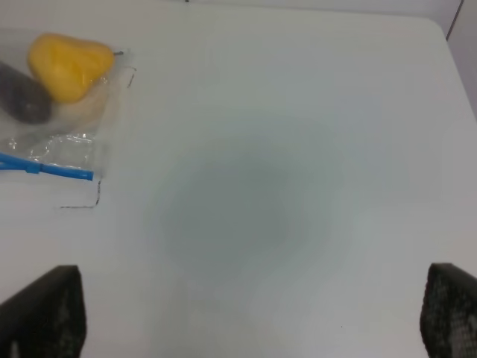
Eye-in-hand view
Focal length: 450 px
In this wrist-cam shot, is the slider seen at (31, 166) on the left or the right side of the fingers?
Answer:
Left
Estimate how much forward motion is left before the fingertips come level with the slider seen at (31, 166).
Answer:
32.6 cm
